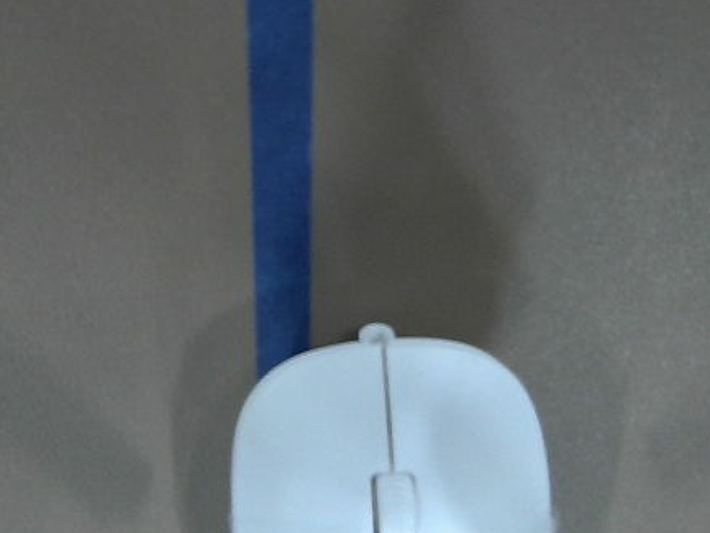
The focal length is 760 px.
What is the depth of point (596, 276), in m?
0.137
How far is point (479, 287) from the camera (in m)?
0.137
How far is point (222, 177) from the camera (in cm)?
12.5
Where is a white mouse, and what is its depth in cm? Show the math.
Location: (389, 461)
Edges: (233, 452), (545, 452)
Size in the image = 545 - 233 = 312 px
Actual size ≈ 5.4 cm
Distance from the camera = focal length × actual size / size in the image = 760 × 5.4 / 312 = 13.2 cm
